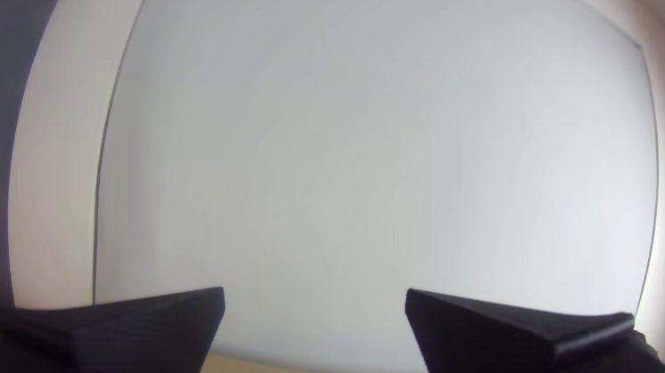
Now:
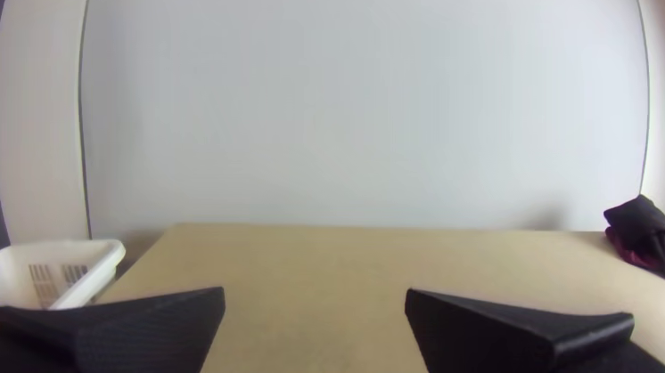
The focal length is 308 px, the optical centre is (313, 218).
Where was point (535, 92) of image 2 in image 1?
[541, 246]
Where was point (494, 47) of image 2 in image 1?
[507, 206]
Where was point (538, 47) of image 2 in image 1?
[551, 199]
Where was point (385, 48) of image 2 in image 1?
[400, 212]
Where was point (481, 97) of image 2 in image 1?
[488, 258]
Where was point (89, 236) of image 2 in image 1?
hidden
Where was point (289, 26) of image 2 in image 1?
[309, 180]
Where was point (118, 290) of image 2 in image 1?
out of view
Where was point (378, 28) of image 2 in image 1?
[396, 189]
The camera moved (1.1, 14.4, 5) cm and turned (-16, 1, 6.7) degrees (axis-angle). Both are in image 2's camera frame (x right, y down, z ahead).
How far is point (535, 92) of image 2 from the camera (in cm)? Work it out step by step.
Same point in image 1: (541, 246)
Lens distortion: too large to triangulate
Depth by eye ≈ 57.5 cm
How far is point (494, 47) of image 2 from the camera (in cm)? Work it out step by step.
Same point in image 1: (507, 206)
Lens distortion: too large to triangulate
Depth by eye ≈ 54.2 cm
